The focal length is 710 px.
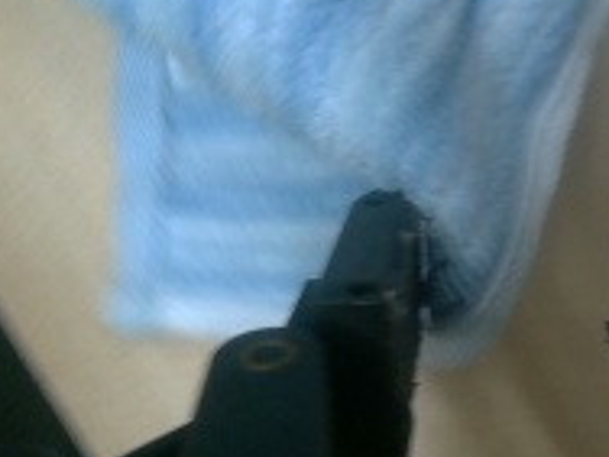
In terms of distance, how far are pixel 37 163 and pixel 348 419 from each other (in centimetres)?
11.9

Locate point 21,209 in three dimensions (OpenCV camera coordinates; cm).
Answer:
(-6.1, -0.5, 17.3)

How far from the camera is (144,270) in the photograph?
166 mm

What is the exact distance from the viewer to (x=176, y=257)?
6.45 inches

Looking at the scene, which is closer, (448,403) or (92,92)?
(448,403)

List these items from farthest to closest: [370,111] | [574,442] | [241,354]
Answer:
[574,442] > [370,111] > [241,354]

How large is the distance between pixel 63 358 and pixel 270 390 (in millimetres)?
111

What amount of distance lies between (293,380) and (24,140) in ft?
0.41

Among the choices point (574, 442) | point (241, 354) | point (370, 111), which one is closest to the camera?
point (241, 354)

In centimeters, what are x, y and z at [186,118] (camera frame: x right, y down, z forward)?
(-2.4, -2.4, 16.0)

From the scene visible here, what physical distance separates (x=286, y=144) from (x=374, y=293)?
7.8 cm

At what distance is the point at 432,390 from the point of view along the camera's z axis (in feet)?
0.50

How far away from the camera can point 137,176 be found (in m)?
0.17

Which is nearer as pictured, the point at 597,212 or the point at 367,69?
the point at 367,69

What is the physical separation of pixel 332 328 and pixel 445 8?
7.2 centimetres

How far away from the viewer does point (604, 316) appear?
0.14 meters

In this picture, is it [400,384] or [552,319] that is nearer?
[400,384]

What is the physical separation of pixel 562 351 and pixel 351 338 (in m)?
0.09

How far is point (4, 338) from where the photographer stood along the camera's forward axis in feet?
0.66

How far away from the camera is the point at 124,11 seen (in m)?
0.14

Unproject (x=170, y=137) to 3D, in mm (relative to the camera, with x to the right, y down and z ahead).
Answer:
(-28, -20, 163)

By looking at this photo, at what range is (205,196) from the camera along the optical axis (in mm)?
158

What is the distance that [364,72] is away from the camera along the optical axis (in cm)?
12.1
